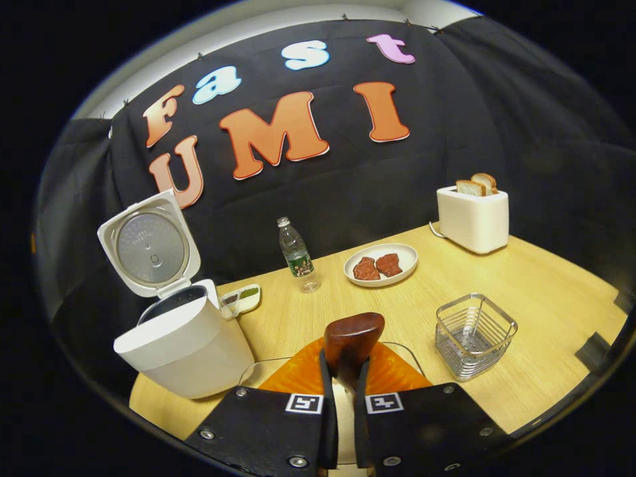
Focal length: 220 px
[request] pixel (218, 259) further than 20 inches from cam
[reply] yes
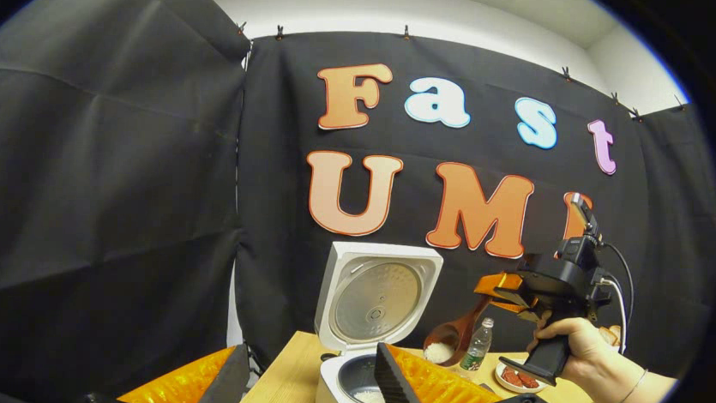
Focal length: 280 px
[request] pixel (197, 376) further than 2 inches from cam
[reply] yes
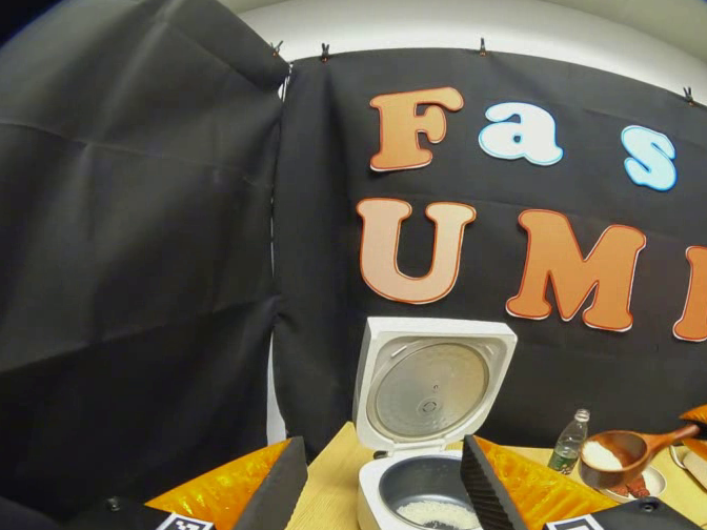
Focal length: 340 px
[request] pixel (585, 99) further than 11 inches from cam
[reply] yes
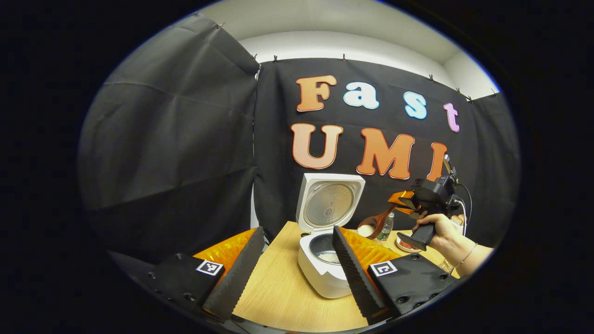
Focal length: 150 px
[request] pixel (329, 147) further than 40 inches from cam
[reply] no
